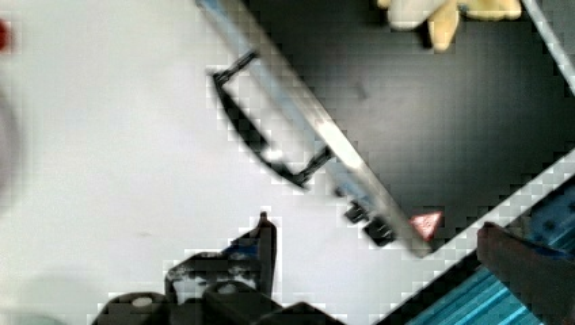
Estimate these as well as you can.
**the depth at pixel (179, 306)?**
roughly 0.101 m

**What's the z-distance of pixel (507, 280) from the camera?**
roughly 0.150 m

**For the log: distance between pixel (509, 275) and pixel (517, 266)?**
roughly 0.009 m

**What distance is pixel (509, 275) from the camera at?**
roughly 0.149 m

**Where along the depth axis is pixel (517, 266), counting from the camera?**
roughly 0.142 m

**Estimate the camera's range to pixel (140, 299).**
roughly 0.098 m

